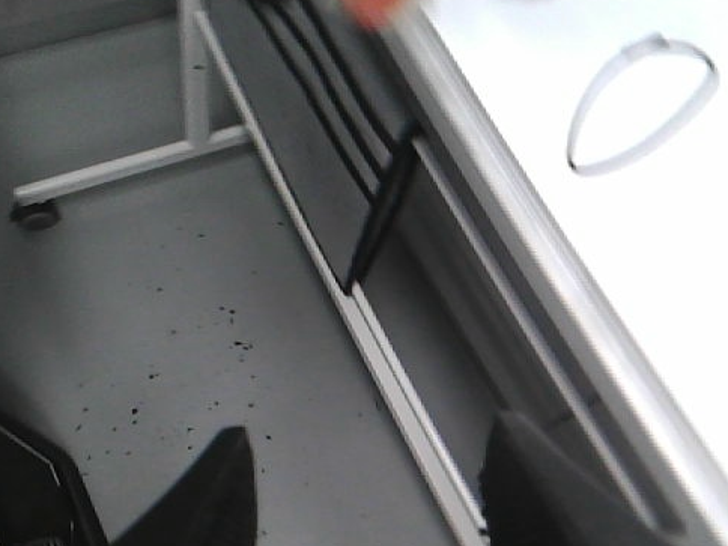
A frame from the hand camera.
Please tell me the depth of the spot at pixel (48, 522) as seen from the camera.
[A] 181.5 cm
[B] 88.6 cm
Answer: [B] 88.6 cm
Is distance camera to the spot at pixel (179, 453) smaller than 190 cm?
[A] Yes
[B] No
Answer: [A] Yes
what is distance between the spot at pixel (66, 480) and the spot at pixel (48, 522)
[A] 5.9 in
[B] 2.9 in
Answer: [B] 2.9 in
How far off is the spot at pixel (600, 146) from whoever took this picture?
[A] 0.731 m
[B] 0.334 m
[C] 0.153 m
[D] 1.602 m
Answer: [B] 0.334 m
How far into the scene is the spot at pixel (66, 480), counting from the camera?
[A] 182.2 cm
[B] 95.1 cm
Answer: [B] 95.1 cm
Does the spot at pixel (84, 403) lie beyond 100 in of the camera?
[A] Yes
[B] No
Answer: [B] No
